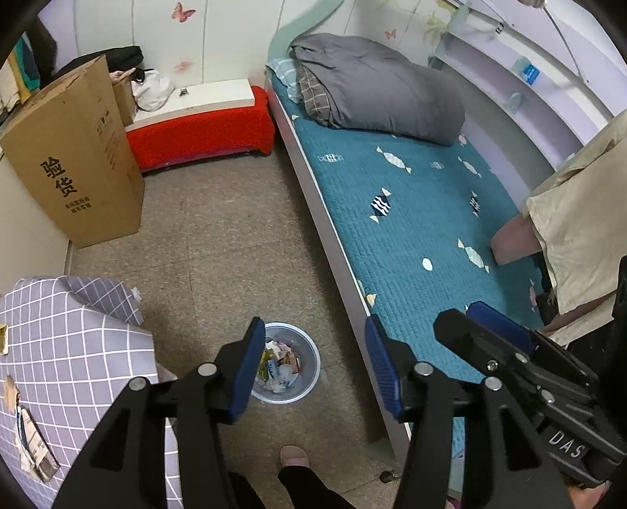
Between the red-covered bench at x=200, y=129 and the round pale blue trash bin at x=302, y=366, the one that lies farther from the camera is the red-covered bench.
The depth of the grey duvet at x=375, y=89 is 32.1 inches.
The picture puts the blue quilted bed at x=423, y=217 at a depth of 31.9 inches.
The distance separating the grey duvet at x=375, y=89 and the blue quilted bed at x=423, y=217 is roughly 22.0 inches.
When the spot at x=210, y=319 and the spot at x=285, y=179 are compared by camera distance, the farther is the spot at x=285, y=179.
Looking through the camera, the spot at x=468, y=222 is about 34.0 inches away.
